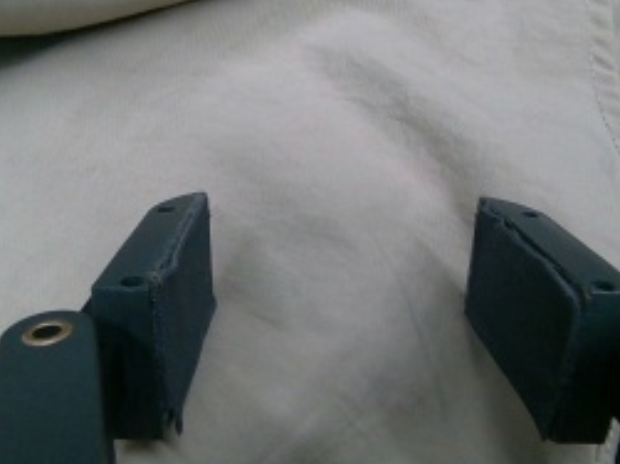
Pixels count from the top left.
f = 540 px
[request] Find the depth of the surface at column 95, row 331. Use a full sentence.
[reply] The camera depth at the surface at column 95, row 331 is 62 mm.
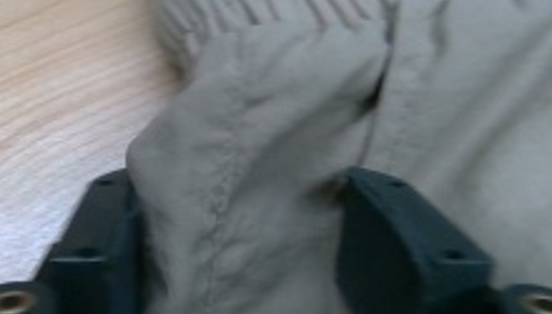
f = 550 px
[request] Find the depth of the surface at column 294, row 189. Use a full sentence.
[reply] The camera depth at the surface at column 294, row 189 is 103 mm.
